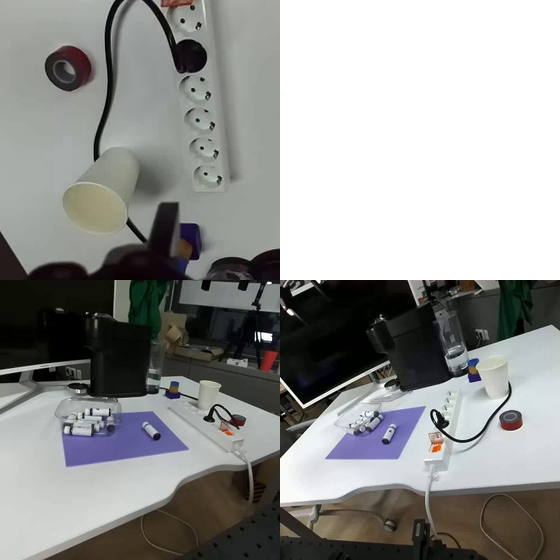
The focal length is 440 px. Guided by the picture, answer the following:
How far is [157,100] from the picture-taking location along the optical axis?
1.945 ft

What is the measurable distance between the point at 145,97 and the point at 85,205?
6.48 inches

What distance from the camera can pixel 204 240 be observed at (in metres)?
0.70

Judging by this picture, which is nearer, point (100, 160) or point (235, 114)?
point (235, 114)

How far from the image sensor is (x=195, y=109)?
0.55 m

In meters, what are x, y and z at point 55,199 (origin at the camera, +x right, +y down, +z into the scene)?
(-0.135, 0.099, 0.741)

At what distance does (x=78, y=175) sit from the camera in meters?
0.70

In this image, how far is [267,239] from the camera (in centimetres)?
66.3

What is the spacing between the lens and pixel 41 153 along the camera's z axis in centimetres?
69.8

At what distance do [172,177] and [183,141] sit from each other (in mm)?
66

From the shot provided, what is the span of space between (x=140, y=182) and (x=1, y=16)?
288 mm

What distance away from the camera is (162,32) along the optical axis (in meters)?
0.54

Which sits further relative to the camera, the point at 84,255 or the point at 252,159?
the point at 84,255

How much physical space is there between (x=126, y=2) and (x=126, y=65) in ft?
0.26

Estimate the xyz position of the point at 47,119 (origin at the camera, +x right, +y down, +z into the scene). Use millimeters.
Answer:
(-129, -29, 659)

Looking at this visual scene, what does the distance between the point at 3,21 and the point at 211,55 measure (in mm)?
271

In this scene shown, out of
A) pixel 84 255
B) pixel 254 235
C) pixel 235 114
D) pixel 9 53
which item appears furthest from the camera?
pixel 84 255

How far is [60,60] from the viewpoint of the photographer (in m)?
0.58

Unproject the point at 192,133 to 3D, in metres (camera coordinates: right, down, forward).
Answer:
(0.068, -0.009, 0.558)

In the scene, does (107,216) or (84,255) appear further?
(84,255)

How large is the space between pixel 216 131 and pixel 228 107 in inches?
1.57

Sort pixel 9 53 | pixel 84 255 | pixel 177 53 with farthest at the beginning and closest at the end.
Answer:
pixel 84 255, pixel 9 53, pixel 177 53

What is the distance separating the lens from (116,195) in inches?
21.87
